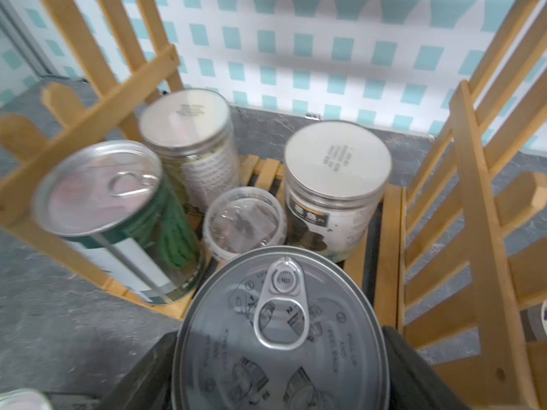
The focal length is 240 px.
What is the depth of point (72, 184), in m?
0.160
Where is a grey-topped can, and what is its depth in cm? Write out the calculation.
Location: (281, 357)
Edge pixels: (177, 341), (383, 341)
Apparent span = 383 - 177 = 206 px
Actual span: about 7.5 cm
Depth = focal length * actual span / apparent span = 240 * 7.5 / 206 = 8.7 cm
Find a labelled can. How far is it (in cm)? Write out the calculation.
Location: (104, 201)
Edge pixels: (96, 265), (162, 173)
Apparent span = sqrt((162 - 96)^2 + (265 - 173)^2) = 113 px
Actual span: about 7.3 cm
Depth = focal length * actual span / apparent span = 240 * 7.3 / 113 = 15.5 cm
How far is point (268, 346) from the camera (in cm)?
9.0
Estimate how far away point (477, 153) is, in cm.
15.6
